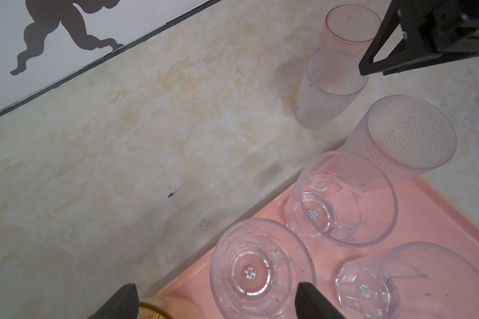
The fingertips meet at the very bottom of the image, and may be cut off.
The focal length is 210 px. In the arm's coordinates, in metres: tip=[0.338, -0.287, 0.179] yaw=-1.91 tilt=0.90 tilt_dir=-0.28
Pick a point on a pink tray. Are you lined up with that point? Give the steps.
Pink tray: at (429, 219)
Going straight down, the gripper lands at: (219, 290)
Error right in the image ~ 0.259 m
Error up in the image ~ 0.068 m
Image right, in the arm's axes = (cos(yaw), sin(yaw)) = (cos(-1.91), sin(-1.91)) = (-0.333, -0.943)
Image up, in the arm's axes = (-sin(yaw), cos(yaw)) = (0.943, -0.333)
Move = error right * image right + error up * image up = 0.259 * (-0.333, -0.943) + 0.068 * (0.943, -0.333) = (-0.022, -0.267) m
Target = tip + move = (0.338, -0.287) + (-0.022, -0.267) = (0.316, -0.554) m
Length of the move = sqrt((-0.022)**2 + (-0.267)**2) = 0.268 m
Lined up (within 0.02 m)? 0.268 >= 0.02, so no
